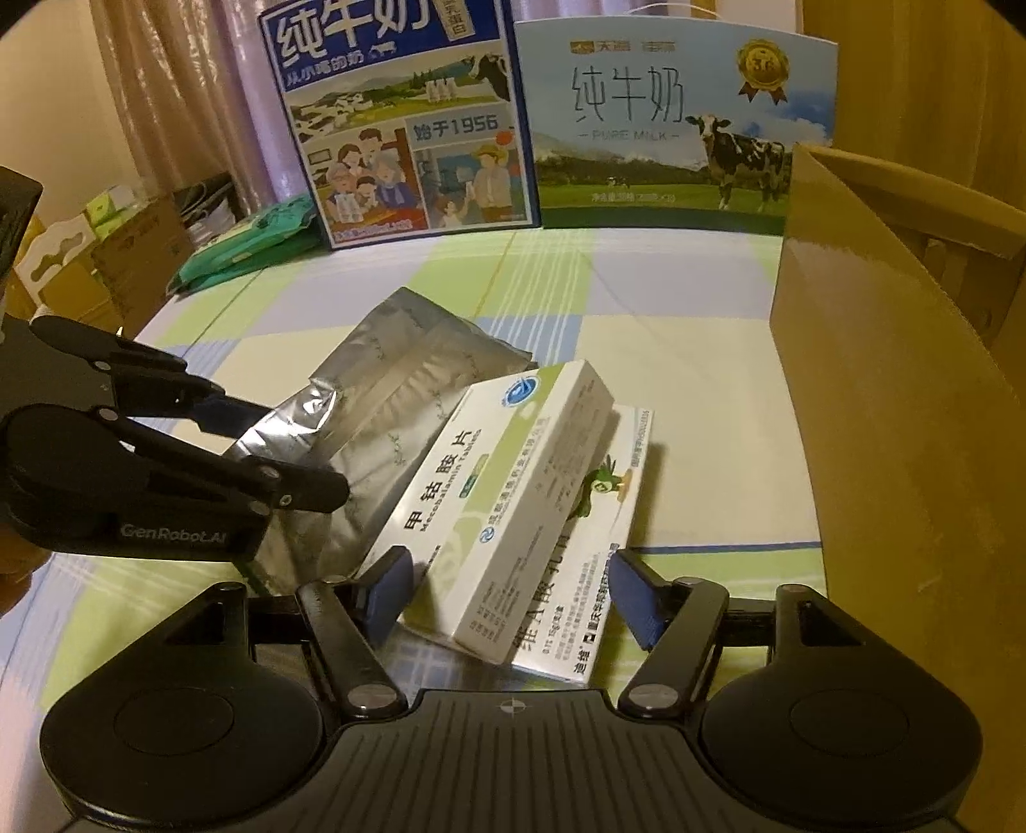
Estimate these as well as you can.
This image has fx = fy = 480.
After rotating the image a quarter turn to the right, would the silver foil pouch sit above or below the cow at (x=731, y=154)?
1. above
2. below
1
Placing cropped thumbnails of the cow and the silver foil pouch side by side in their original left-to-right order, which would be at the right end, the cow or the silver foil pouch?
1. the cow
2. the silver foil pouch
1
After the wrist spins the camera 360 degrees about its viewing axis, where does the cardboard box at (x=910, y=418) appear, right or left?
1. left
2. right
2
Pulled directly away from the camera, would the silver foil pouch lead the way ahead of the cow?
1. yes
2. no
2
